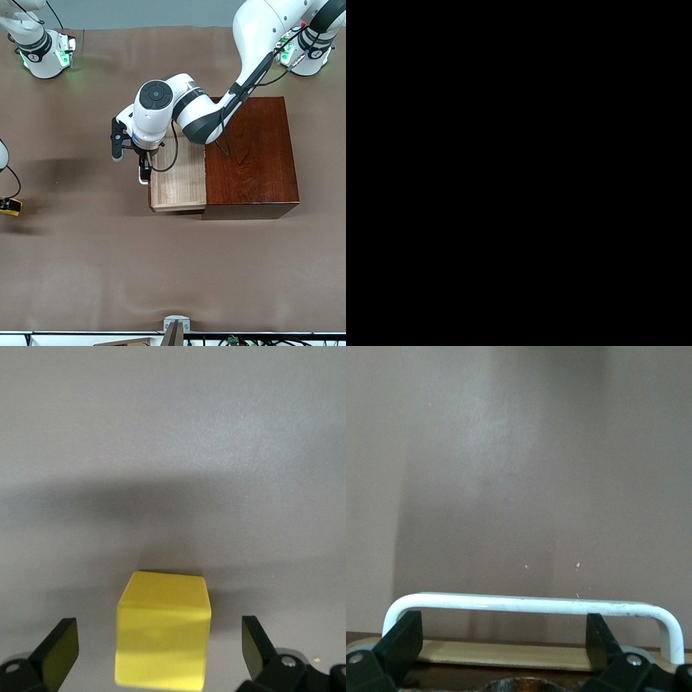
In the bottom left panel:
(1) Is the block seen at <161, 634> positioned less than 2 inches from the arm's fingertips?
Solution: yes
